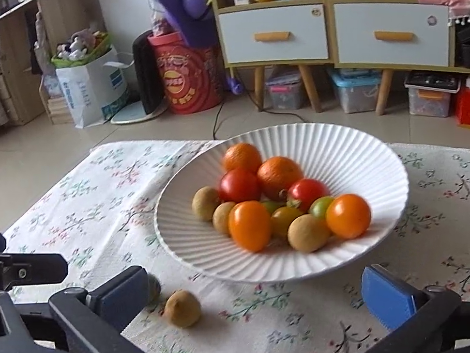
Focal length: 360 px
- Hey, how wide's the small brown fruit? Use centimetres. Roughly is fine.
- The small brown fruit: about 3 centimeters.
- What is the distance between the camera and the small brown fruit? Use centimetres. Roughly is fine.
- I'd estimate 24 centimeters.
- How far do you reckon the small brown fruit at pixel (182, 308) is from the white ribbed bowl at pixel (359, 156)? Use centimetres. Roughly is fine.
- About 20 centimeters, straight-line.
